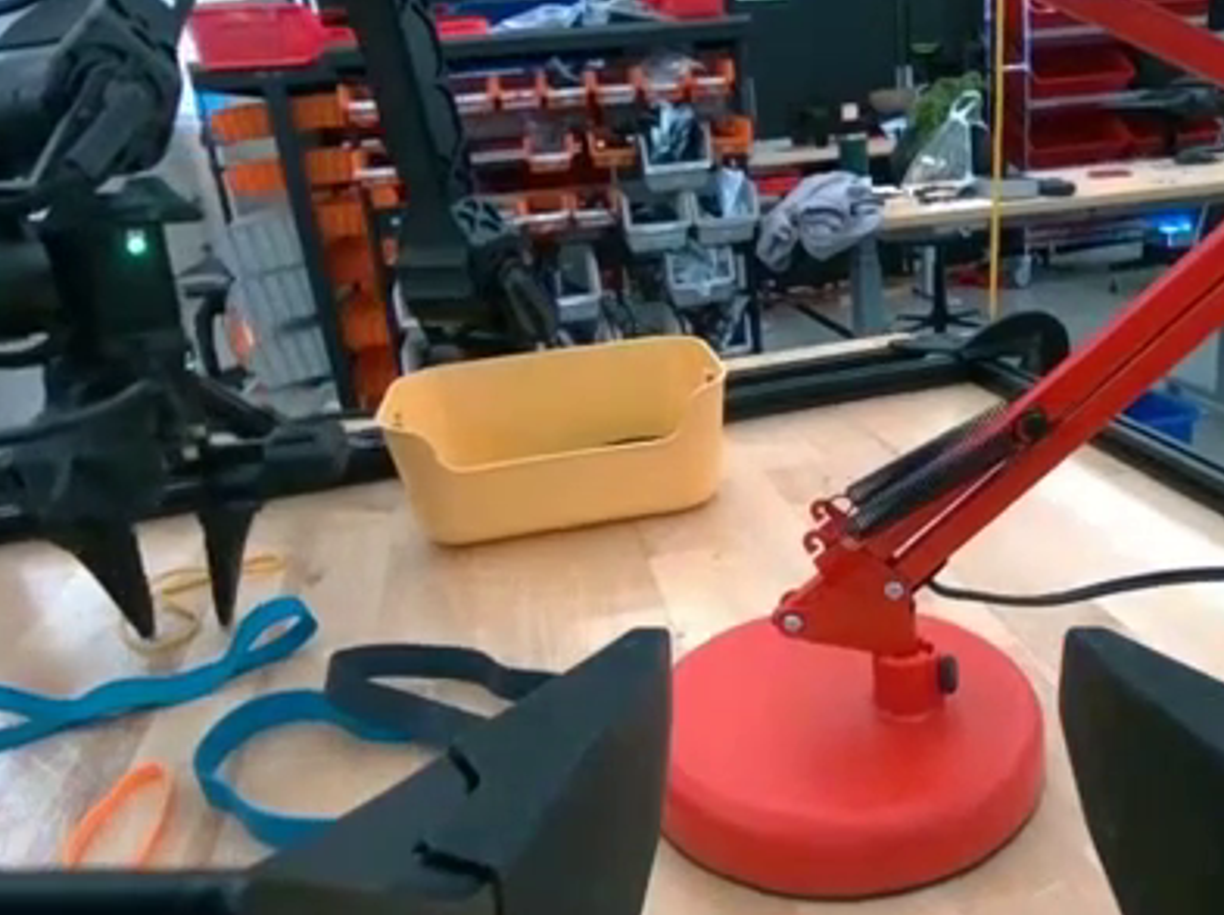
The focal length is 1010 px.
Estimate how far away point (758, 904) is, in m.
0.314
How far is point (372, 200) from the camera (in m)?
2.411
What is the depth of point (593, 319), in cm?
227.0
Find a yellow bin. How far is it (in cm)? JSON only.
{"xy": [543, 424], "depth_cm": 69.2}
